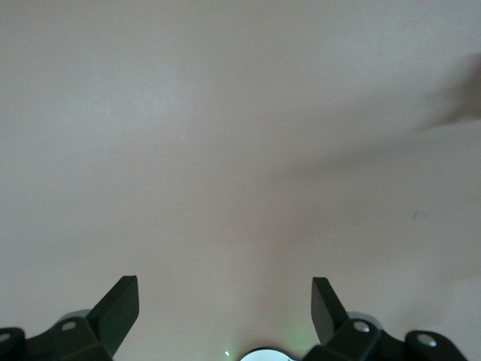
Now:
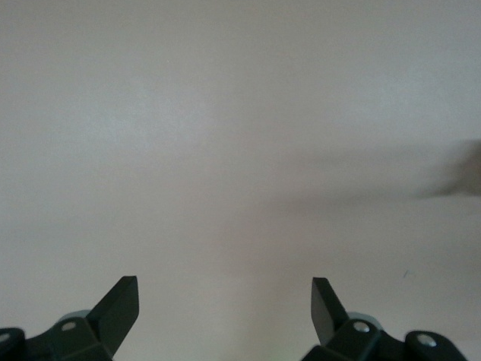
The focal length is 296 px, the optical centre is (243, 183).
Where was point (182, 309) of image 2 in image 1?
[186, 287]
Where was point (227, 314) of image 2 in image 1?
[233, 285]
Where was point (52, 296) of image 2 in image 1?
[53, 294]
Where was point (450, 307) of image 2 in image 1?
[465, 242]
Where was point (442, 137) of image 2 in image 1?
[439, 56]
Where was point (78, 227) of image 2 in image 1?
[62, 222]
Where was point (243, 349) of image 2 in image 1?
[256, 317]
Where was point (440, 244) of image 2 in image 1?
[448, 177]
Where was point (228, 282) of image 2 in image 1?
[228, 253]
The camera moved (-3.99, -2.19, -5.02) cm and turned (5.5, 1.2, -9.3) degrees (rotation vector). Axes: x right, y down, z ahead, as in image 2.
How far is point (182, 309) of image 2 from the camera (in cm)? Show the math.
Match in image 1: (186, 287)
Lens distortion: small
Without the rotation = (186, 287) rotated by (-5.5, -1.2, 9.3) degrees = (158, 309)
Parallax in x = 158 - 182 = -24 px
Pixels from centre = 158 - 243 = -85 px
Depth = (focal length * move right - pixels from centre * move ahead) / parallax = (296 * (-3.99) - (-85) * (-5.02)) / (-24) = (-1181.04 - 426.7) / (-24) = -1607.74 / (-24) = 67.0 cm
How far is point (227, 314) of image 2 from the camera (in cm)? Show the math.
Match in image 1: (233, 285)
Lens distortion: small
Without the rotation = (233, 285) rotated by (-5.5, -1.2, 9.3) degrees = (207, 314)
Parallax in x = 207 - 227 = -20 px
Pixels from centre = 207 - 243 = -36 px
Depth = (focal length * move right - pixels from centre * move ahead) / parallax = (296 * (-3.99) - (-36) * (-5.02)) / (-20) = (-1181.04 - 180.72) / (-20) = -1361.76 / (-20) = 68.1 cm
